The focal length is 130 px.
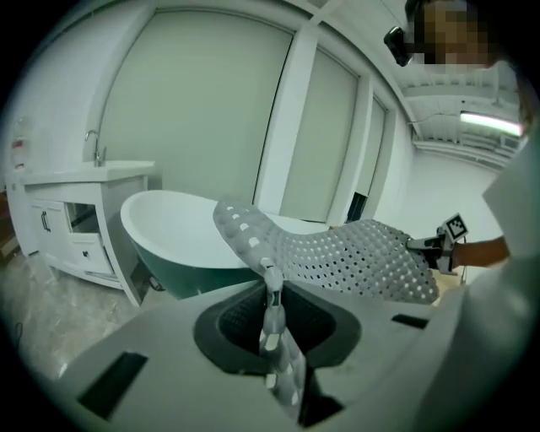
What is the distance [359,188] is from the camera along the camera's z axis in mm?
1692

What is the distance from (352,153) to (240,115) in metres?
1.28

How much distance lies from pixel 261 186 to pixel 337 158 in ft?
3.18

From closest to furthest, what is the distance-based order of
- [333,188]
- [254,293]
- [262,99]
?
[254,293] < [262,99] < [333,188]

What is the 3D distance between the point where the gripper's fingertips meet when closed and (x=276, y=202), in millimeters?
1000

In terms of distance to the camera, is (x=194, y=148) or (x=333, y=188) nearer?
(x=194, y=148)

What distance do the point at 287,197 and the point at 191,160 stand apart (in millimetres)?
901

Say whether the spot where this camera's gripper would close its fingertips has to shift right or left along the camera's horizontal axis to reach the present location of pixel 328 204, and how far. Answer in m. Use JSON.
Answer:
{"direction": "right", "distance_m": 0.676}

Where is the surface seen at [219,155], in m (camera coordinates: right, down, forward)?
(-0.414, -0.481, 0.928)

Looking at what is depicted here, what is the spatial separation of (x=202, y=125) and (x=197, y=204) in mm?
633

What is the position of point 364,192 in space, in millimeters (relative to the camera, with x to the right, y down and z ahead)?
(1503, -365, 1768)

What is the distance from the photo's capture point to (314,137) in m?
1.11

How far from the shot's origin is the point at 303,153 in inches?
44.17

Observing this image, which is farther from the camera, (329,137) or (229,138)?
(329,137)

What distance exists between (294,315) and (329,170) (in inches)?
58.20

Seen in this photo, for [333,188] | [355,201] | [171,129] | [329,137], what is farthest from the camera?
[355,201]

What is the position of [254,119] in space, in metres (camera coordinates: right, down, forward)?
(-0.141, -0.800, 0.909)

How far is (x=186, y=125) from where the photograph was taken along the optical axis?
0.76 meters

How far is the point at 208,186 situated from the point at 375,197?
91.63 inches

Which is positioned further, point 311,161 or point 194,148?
point 311,161

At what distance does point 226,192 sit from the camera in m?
1.05

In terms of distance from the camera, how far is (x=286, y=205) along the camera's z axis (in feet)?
4.08

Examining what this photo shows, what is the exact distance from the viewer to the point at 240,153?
0.98 m

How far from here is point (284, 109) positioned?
0.85 meters

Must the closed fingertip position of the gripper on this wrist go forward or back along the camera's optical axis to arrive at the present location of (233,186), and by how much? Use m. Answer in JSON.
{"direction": "forward", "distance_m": 0.937}

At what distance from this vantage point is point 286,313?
0.295 ft

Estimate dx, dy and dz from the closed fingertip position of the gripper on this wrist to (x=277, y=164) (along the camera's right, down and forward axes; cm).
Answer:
(3.9, -46.9, 87.7)
